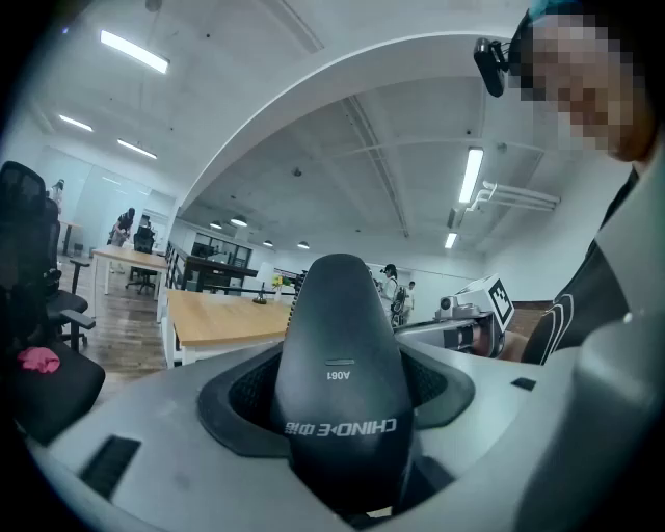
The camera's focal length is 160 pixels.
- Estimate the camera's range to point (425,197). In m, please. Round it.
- Approx. 3.24 metres.
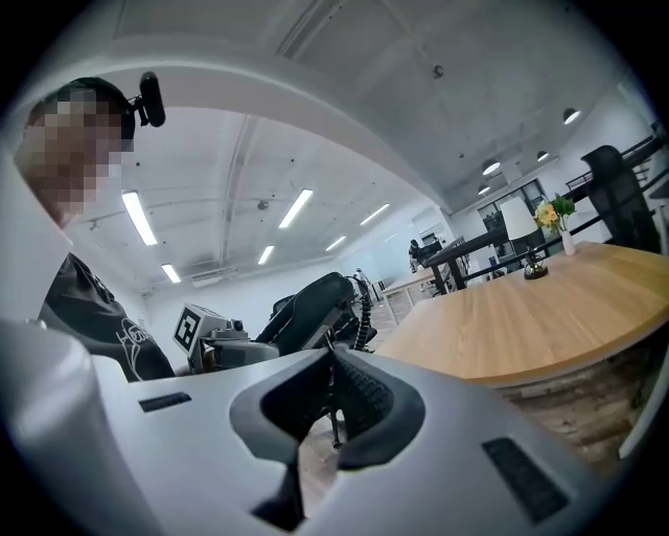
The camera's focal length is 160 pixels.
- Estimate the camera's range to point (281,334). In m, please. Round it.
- Approx. 0.18 metres.
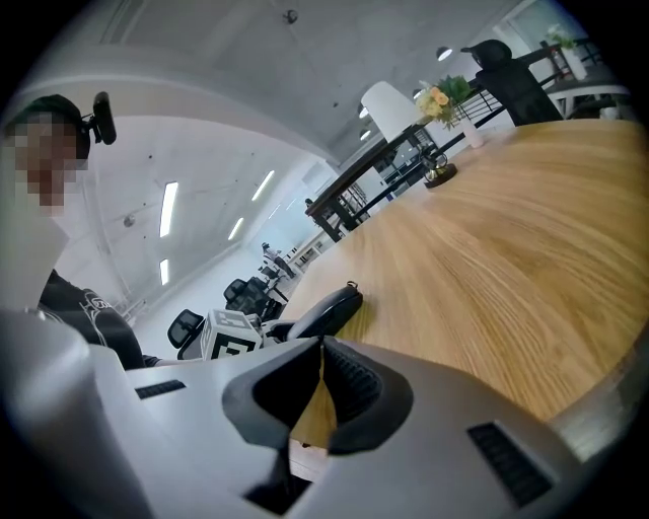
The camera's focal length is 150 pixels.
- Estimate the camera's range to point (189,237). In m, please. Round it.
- Approx. 3.77 metres.
